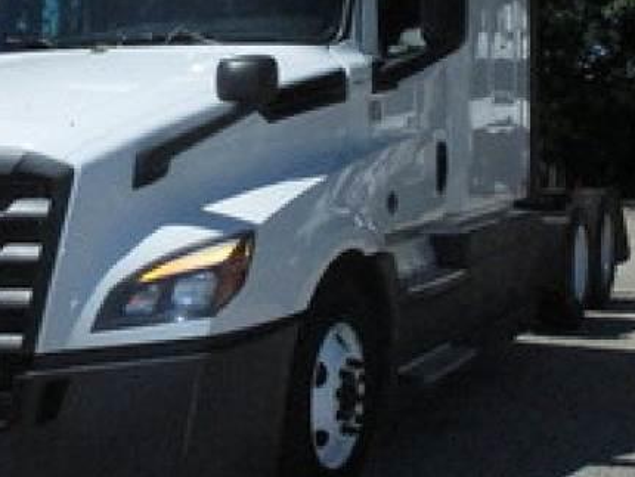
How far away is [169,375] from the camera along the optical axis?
4.63m

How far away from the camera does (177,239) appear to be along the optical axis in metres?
4.77

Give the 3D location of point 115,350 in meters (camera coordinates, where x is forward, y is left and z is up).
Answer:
(4.65, 0.70, -0.39)

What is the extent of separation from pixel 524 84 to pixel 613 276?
11.4 feet

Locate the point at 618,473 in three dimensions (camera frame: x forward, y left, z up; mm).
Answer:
(6236, -1346, -1051)

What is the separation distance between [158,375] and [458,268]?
2503 mm

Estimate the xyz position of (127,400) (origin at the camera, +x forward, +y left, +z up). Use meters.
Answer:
(4.61, 0.65, -0.56)

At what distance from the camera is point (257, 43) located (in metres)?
5.83

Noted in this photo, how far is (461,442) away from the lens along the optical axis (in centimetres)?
676

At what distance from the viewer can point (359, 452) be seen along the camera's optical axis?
5623 mm

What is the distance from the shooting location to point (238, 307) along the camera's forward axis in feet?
15.6

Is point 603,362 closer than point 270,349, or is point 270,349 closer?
point 270,349

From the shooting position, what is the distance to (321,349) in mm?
5339

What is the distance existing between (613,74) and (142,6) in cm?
2072

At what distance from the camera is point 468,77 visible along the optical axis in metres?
7.29

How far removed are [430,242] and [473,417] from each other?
115 cm

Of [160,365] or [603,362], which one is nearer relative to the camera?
[160,365]

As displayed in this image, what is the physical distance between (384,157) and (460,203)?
4.10 feet

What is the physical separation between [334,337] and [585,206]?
217 inches

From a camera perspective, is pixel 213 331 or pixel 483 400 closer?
pixel 213 331

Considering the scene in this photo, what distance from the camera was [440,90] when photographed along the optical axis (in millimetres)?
6812

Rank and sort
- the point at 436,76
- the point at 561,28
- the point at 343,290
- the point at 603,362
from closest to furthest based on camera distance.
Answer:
the point at 343,290 < the point at 436,76 < the point at 603,362 < the point at 561,28

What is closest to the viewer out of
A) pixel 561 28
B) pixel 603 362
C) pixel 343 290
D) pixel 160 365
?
pixel 160 365
